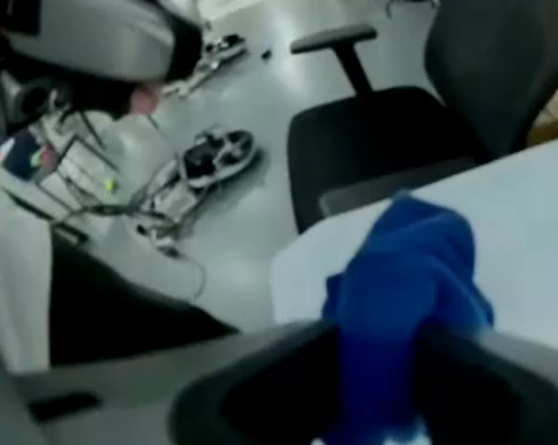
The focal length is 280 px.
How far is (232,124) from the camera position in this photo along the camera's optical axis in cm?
191.7

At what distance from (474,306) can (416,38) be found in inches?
92.55

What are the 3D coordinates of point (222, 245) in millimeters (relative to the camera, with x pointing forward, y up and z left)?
(1374, -106, 264)

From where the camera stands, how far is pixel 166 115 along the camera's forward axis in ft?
7.985

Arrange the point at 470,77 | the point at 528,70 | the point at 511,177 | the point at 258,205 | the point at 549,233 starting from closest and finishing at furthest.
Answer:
1. the point at 549,233
2. the point at 511,177
3. the point at 528,70
4. the point at 470,77
5. the point at 258,205

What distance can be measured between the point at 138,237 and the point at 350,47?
1.513m

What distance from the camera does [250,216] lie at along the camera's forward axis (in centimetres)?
139.1

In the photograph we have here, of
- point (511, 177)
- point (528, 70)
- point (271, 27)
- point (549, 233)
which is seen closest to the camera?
point (549, 233)

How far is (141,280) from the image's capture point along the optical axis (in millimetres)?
1494

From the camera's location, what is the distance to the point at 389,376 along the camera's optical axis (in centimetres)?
9.0

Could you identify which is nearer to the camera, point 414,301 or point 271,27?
point 414,301

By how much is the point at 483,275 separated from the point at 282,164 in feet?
4.449

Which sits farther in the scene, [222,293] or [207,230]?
[207,230]

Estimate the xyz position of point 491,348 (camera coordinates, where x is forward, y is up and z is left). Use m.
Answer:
(0.063, -0.039, -0.057)

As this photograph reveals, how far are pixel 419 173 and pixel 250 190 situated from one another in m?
1.183

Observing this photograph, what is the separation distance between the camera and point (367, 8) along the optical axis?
7.437ft

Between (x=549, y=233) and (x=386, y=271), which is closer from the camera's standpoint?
(x=386, y=271)

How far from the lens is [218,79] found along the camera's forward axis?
2.429 metres

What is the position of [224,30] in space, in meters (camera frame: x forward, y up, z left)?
(3.284, 2.421, 0.851)

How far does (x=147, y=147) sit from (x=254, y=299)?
170.5cm

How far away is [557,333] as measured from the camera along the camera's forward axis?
14.3 centimetres

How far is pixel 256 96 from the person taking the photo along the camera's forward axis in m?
1.999

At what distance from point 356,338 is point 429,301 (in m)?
0.029
